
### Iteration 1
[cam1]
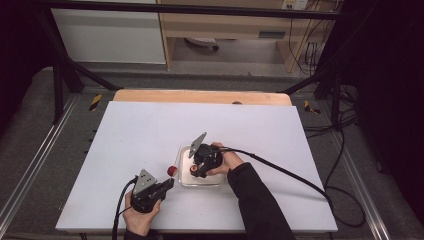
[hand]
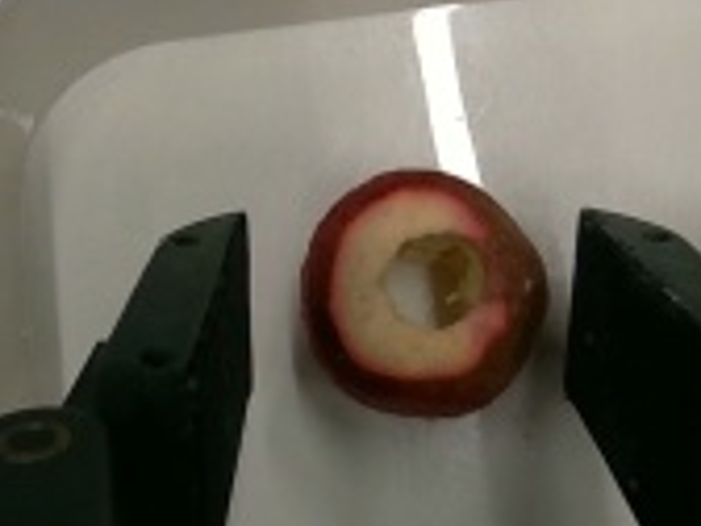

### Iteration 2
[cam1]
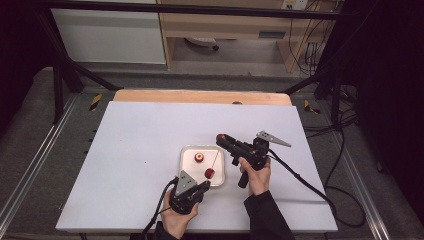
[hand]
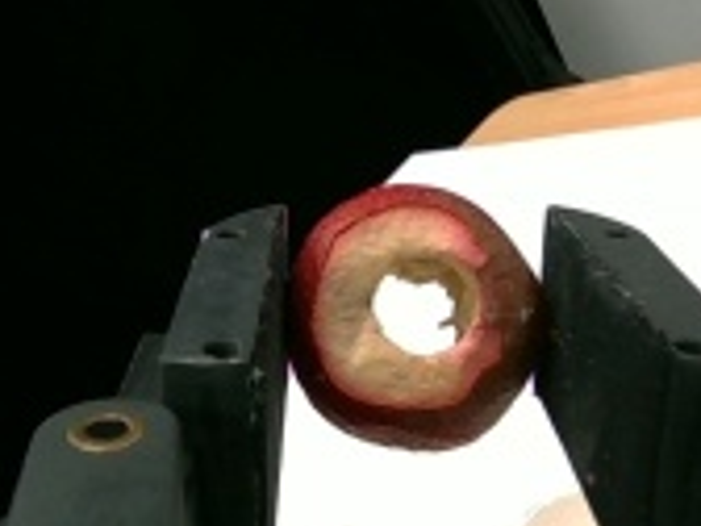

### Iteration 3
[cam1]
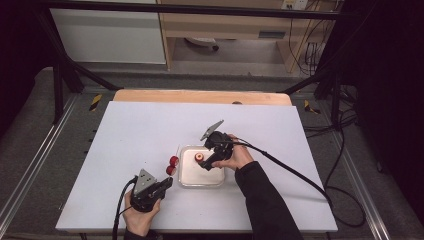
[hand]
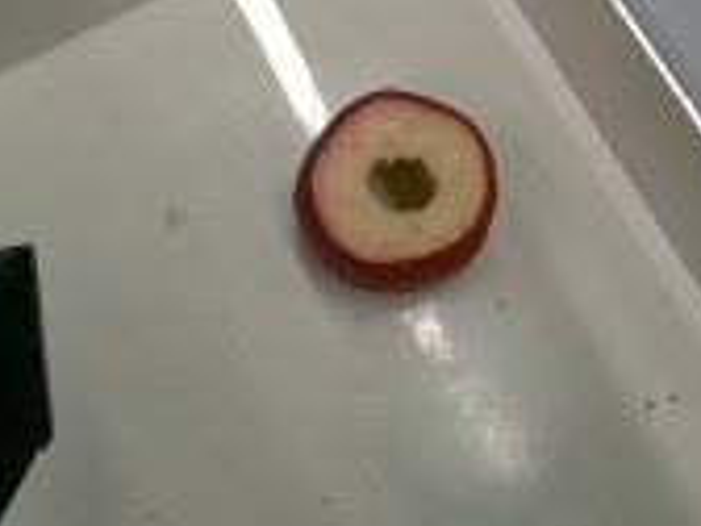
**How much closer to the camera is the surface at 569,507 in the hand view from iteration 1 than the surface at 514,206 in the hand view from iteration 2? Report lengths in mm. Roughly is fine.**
388mm.

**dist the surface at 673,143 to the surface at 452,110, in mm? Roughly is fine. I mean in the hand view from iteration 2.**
1232mm.

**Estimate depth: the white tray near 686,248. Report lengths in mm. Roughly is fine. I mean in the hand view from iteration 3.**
150mm.

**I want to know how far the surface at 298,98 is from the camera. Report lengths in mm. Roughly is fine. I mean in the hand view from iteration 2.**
1491mm.

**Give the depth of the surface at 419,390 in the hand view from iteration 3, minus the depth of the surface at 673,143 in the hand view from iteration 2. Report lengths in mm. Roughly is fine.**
-306mm.

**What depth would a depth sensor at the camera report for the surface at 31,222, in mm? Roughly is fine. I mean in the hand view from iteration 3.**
154mm.

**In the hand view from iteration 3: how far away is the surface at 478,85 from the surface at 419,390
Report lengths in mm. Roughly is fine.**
54mm.

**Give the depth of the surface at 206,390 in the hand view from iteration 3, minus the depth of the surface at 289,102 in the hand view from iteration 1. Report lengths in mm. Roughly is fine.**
23mm.

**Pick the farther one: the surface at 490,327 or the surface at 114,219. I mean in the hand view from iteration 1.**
The surface at 114,219.

